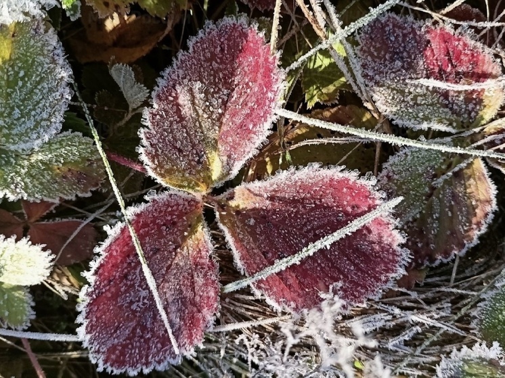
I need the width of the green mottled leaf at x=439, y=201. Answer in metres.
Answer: 0.028
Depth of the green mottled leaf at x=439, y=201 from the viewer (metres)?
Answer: 0.183
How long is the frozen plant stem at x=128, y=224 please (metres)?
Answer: 0.065
